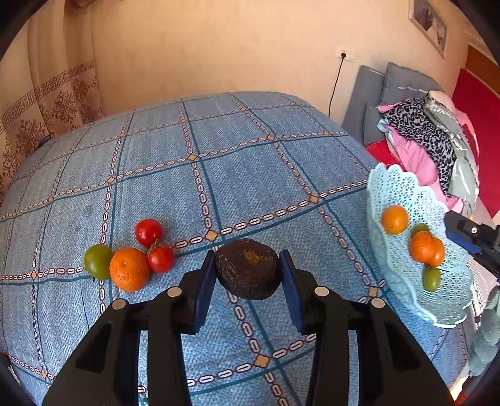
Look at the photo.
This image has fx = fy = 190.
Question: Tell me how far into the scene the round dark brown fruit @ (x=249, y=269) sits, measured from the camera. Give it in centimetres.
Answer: Maybe 10.4 centimetres.

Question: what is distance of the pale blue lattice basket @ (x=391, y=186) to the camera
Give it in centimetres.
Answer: 21.1 centimetres.

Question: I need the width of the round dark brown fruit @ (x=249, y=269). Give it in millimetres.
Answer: About 38 millimetres.

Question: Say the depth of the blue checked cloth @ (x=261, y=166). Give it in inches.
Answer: Looks like 10.2 inches.

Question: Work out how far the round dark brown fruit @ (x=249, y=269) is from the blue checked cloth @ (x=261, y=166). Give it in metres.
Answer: They're about 0.179 metres apart.

